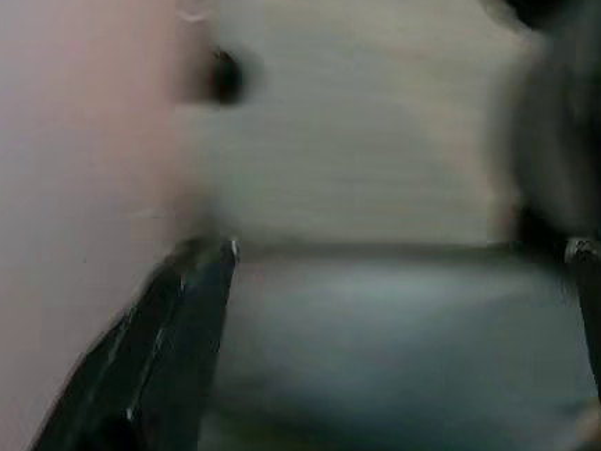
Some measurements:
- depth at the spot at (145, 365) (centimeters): 7.6
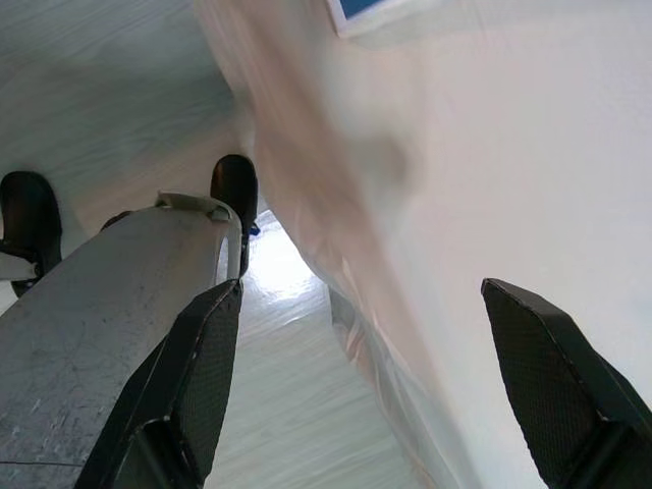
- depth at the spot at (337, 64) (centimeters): 20.0
